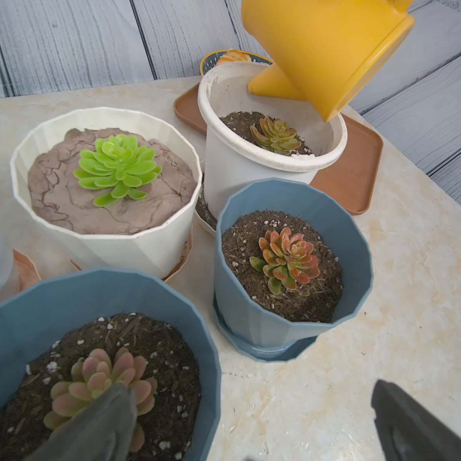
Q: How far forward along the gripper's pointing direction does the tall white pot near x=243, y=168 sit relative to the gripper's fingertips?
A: 0.198 m from the fingertips.
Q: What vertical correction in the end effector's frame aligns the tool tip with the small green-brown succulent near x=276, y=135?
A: The gripper should go 0.058 m up.
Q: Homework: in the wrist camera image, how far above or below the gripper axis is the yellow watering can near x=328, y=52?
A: A correction of 0.121 m up.
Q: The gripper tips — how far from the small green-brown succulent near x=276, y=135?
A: 0.268 m from the fingertips.
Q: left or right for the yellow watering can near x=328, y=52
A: Going by the photo, right.
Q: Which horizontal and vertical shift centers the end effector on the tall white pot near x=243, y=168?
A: Shift it 0.002 m left and 0.035 m up.
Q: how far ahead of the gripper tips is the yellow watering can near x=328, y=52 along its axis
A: Something like 0.175 m.
